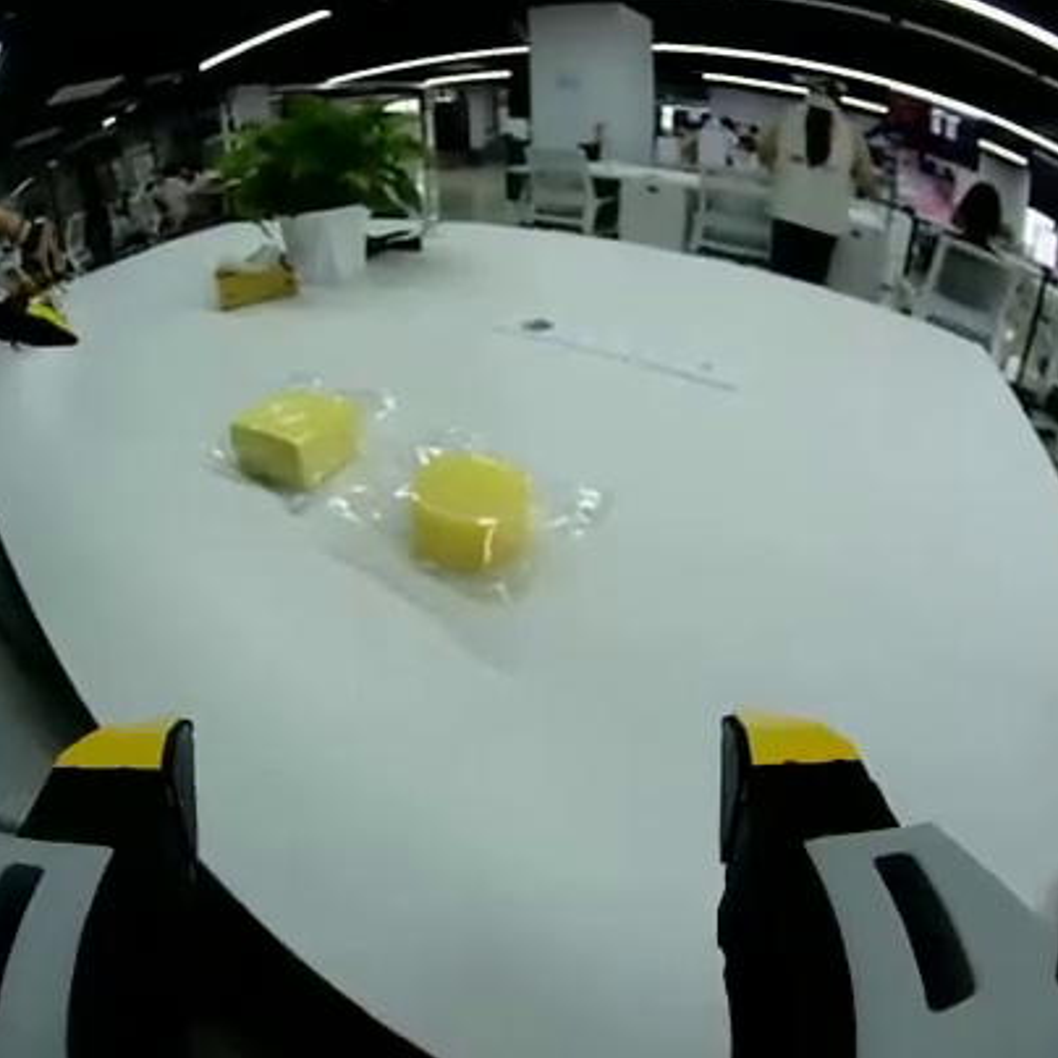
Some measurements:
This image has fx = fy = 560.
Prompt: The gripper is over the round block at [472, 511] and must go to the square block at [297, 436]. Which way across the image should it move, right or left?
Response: left

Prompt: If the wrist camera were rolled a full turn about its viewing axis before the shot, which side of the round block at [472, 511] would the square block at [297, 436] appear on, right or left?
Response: left

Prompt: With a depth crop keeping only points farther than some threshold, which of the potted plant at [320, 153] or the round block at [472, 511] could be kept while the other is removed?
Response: the potted plant

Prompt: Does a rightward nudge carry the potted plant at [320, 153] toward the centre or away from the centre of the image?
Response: toward the centre

